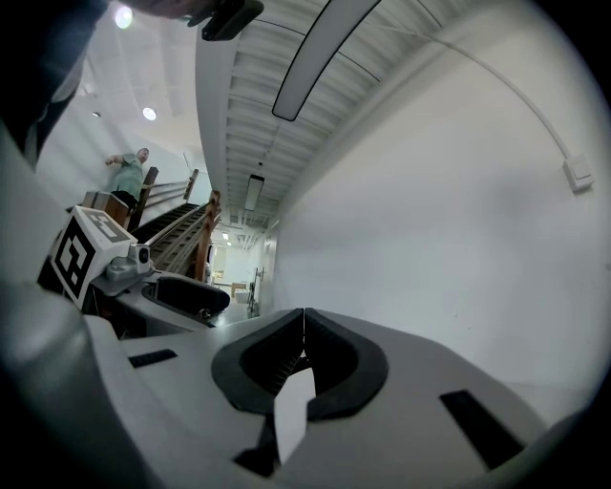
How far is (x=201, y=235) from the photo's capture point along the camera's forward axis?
2024 millimetres

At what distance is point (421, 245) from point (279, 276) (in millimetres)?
2044

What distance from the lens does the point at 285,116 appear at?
2.870 feet

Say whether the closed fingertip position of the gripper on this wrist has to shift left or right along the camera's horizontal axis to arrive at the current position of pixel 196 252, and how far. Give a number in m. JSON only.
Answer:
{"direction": "left", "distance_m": 1.785}

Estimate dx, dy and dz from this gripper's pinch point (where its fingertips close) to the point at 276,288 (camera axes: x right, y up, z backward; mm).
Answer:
(-482, -710, -2189)

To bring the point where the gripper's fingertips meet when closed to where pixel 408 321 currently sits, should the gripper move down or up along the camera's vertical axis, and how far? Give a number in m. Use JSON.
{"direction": "down", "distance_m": 0.276}

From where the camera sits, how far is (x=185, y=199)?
3.788 meters

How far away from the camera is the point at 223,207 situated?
3.071 meters

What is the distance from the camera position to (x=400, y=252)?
58.2 cm

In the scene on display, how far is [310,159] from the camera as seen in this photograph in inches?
69.62

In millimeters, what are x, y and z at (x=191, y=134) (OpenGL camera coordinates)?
(-2665, 2526, -2352)

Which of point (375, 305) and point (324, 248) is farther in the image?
point (324, 248)

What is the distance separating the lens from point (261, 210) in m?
3.272

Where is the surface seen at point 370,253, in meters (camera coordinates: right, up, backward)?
(0.350, -0.059, -0.740)

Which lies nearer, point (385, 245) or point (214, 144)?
point (385, 245)

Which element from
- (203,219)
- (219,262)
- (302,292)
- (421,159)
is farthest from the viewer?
(219,262)

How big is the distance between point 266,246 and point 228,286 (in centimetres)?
222.8

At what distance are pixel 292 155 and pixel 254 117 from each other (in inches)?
26.39

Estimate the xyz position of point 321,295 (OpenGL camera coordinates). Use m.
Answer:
(0.123, -0.427, -1.122)

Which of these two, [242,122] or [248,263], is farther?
[248,263]

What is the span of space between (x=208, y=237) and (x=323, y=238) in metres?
1.970

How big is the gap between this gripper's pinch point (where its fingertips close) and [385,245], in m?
0.687

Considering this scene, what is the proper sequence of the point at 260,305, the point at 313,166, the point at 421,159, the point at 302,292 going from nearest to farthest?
the point at 421,159, the point at 302,292, the point at 313,166, the point at 260,305

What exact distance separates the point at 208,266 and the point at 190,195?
3072mm

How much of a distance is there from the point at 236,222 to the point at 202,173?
7.285 feet

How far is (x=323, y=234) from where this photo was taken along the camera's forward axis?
1231 mm

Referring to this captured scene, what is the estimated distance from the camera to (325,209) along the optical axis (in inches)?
49.70
